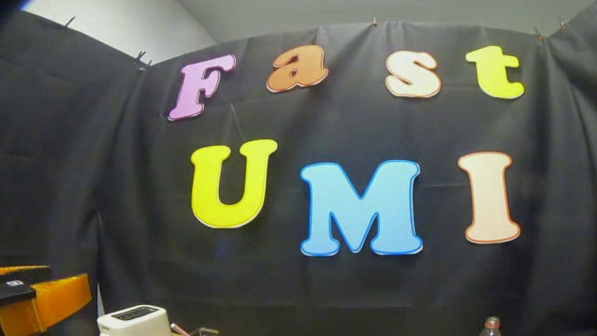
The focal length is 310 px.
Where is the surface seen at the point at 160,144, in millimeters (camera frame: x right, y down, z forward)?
(-609, -144, 1226)

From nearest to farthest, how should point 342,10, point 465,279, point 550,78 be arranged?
1. point 465,279
2. point 550,78
3. point 342,10

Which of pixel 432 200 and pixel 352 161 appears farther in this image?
pixel 352 161

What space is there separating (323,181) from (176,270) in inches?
25.71

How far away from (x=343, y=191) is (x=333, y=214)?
85mm

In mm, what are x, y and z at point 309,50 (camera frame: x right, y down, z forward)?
(15, -553, 1159)

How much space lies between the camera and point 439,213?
771 millimetres

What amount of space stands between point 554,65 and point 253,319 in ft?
4.932

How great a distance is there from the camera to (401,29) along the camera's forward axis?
108.3 centimetres

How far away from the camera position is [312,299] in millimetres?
807

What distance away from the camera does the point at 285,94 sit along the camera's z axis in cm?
110.0

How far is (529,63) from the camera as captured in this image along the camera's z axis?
0.845 m

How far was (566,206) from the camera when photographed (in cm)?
59.8

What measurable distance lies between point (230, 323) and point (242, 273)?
0.202m

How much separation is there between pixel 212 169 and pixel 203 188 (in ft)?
0.263

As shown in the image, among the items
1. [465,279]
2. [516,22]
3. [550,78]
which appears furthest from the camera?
[516,22]

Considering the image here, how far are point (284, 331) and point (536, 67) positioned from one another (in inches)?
54.86

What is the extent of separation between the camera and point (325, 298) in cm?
79.6

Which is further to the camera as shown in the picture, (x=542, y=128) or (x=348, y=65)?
(x=348, y=65)

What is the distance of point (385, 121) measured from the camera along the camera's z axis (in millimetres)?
935

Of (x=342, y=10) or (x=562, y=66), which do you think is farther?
(x=342, y=10)

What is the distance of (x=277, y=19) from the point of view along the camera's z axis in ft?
7.449

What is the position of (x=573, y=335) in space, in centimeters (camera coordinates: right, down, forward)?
(74.8, 49.6, 43.8)
